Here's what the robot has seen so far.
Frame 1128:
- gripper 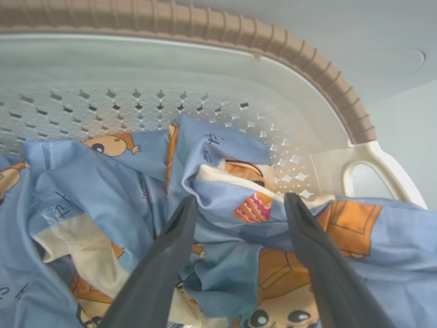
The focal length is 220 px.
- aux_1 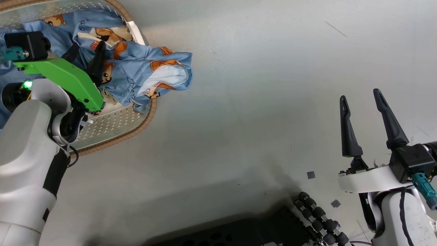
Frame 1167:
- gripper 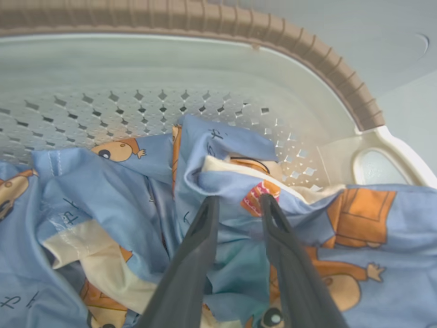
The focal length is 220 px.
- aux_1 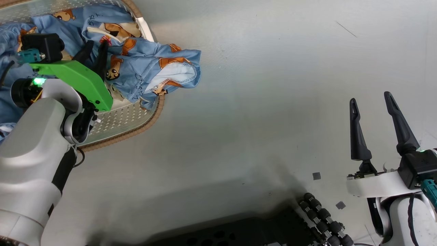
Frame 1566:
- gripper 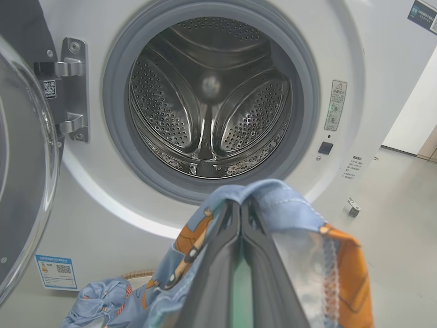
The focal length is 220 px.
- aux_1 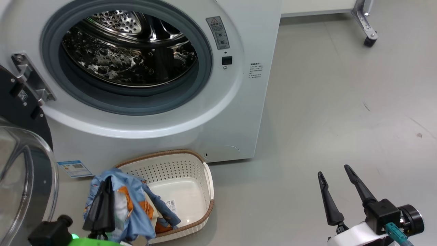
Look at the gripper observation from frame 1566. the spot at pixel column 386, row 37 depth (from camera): 0.32 meters
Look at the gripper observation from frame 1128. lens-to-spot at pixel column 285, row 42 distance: 0.09 meters
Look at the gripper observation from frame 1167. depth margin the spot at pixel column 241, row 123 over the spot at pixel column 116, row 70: 0.06 meters
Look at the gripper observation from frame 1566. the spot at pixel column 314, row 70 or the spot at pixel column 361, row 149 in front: The spot at pixel column 314, row 70
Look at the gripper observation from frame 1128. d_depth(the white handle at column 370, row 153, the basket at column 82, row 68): 0.02 meters
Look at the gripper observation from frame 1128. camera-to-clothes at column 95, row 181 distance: 0.13 meters
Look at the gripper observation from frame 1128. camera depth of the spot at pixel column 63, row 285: 0.13 meters
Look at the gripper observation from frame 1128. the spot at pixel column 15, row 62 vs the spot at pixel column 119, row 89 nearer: The spot at pixel column 15, row 62
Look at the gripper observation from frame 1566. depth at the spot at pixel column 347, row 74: 0.35 meters
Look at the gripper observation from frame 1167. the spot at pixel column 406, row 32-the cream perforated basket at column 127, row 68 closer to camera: The cream perforated basket at column 127, row 68
